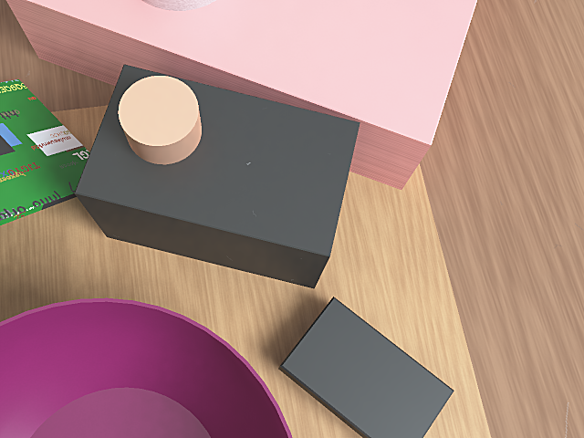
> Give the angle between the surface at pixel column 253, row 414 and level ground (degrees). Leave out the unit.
62
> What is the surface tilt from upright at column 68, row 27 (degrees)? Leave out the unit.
0
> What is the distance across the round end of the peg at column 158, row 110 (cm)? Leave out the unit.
3
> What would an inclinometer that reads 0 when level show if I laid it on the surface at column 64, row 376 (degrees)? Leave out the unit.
49
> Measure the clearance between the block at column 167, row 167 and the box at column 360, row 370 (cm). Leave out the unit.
1
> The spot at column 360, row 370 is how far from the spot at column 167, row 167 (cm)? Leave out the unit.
12
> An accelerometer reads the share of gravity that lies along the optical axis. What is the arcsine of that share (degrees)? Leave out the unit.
71
